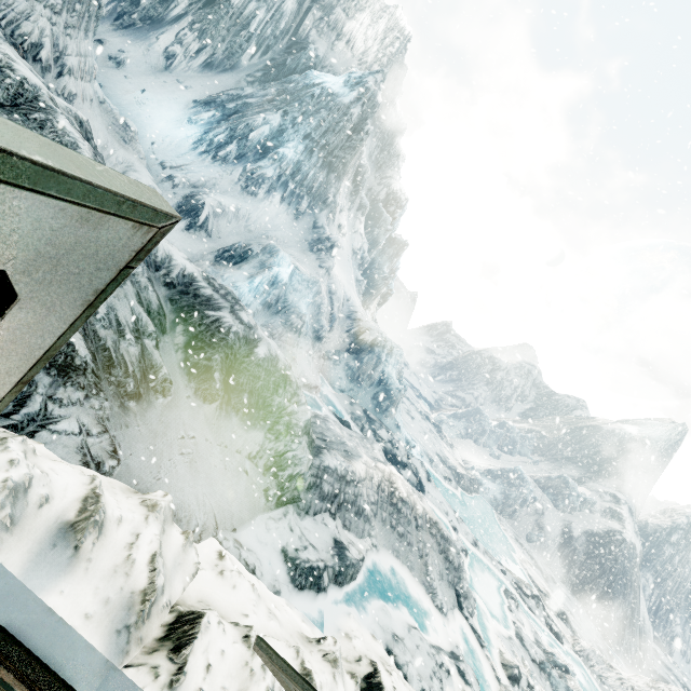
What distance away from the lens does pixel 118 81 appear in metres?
22.4

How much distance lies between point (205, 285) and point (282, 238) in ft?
48.1

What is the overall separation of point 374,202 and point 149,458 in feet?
136

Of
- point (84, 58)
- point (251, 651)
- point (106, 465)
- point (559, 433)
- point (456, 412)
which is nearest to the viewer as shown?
point (251, 651)

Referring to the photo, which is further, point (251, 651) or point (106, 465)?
point (106, 465)

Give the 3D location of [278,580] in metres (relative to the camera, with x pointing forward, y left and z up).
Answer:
(8.71, 1.70, -5.92)

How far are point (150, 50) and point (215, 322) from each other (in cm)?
2600

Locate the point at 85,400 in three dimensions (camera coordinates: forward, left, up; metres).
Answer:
(6.88, 5.17, -1.09)

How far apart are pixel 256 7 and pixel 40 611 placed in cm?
3827

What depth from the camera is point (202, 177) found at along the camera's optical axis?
22672 millimetres

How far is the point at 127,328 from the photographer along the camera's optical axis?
8.26 metres

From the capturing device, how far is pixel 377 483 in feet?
51.3

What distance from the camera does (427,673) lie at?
1044 centimetres

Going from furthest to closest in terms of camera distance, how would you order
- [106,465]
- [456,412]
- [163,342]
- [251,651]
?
[456,412]
[163,342]
[106,465]
[251,651]

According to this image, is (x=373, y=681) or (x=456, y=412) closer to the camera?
(x=373, y=681)

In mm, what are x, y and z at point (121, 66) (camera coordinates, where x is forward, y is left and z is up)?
(23125, 14995, 18681)

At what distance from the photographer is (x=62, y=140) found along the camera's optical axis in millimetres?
9812

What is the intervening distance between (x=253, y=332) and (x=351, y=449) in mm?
7415

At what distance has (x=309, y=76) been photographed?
27531mm

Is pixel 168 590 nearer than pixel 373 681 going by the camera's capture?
Yes

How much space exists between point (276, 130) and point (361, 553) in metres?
27.2

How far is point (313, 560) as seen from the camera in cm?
973

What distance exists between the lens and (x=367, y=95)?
27859mm
